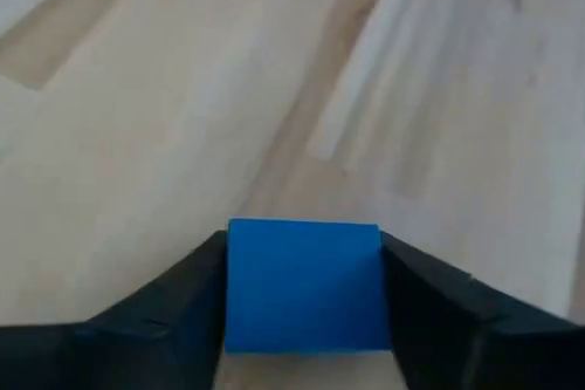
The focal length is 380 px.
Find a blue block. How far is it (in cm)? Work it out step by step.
Location: (304, 296)
Opposite edges: (229, 285), (384, 287)
Span in pixels = √((384 − 229)² + (287 − 285)²) = 155 px
True span ≈ 3.8 cm
Depth = focal length × true span ÷ span in pixels = 380 × 3.8 ÷ 155 = 9.3 cm
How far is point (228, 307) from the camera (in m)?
0.086
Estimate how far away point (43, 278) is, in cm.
10.5
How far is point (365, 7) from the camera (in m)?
0.146
